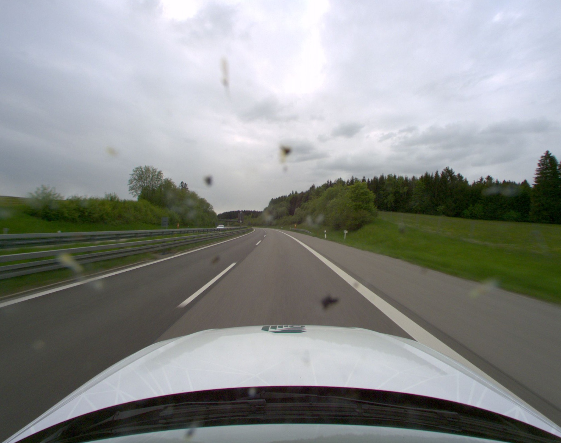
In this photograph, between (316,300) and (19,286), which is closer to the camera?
(316,300)

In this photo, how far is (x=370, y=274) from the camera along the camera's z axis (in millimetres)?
7919

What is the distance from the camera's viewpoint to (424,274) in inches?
312

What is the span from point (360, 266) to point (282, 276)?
10.8ft

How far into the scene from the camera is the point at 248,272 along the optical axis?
29.5 ft

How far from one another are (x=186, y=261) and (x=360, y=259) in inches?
313

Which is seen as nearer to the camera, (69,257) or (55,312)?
(55,312)

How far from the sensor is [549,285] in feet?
17.9

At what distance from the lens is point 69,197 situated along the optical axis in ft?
143

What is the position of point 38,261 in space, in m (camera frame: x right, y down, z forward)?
(-6.63, 1.09, 7.29)

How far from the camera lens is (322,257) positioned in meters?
12.5

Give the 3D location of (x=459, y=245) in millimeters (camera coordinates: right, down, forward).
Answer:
(10296, 1362, 15341)

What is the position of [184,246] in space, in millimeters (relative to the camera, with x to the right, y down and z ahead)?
(-6614, 1707, 18371)

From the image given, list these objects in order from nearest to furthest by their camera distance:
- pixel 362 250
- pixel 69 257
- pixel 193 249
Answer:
pixel 69 257 < pixel 362 250 < pixel 193 249

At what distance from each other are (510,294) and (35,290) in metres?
11.1

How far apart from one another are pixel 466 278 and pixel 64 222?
161 feet

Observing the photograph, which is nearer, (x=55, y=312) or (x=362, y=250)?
(x=55, y=312)

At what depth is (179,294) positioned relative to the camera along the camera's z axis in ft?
20.1

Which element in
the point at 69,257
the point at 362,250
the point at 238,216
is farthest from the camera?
the point at 238,216

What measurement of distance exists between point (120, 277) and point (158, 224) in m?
69.2

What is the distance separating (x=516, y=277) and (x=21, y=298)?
11.4 m

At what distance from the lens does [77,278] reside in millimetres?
8160

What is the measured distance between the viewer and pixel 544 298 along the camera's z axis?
17.0 feet
